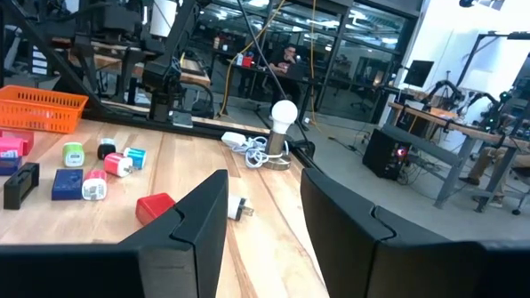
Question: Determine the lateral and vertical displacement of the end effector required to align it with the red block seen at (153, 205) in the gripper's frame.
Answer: 13.2cm to the left, then 16.1cm down

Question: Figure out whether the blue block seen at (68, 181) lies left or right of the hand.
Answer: left

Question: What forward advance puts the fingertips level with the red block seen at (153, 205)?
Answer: 23.2cm

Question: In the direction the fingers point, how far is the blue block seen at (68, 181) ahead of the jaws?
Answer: 26.2cm

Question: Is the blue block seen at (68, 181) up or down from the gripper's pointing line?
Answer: down

